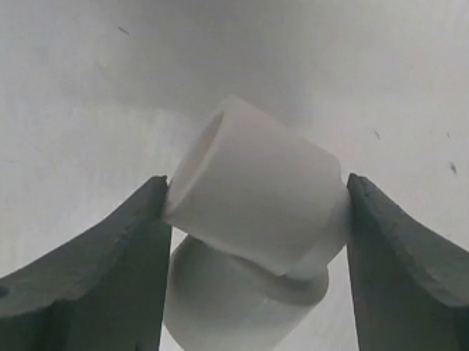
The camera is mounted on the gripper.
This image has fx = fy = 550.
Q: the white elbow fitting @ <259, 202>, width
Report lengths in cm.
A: approx. 4.7 cm
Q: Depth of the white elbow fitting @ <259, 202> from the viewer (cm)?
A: approx. 12.2 cm
